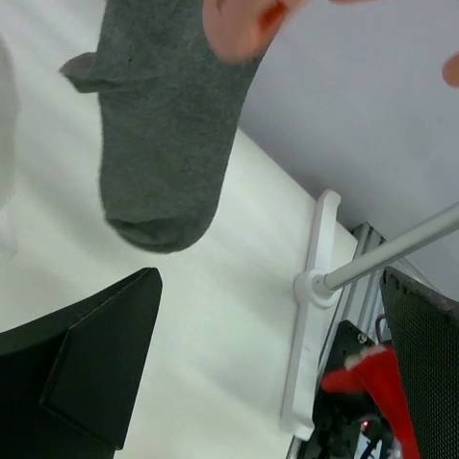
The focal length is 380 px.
Robot self-check: advance 2.7 inches in gripper direction; still short of the dark grey sock near 169,199?
[A] Yes
[B] No
A
Should the hand be moved left or right to match up with the dark grey sock near 169,199?
[A] left
[B] right
A
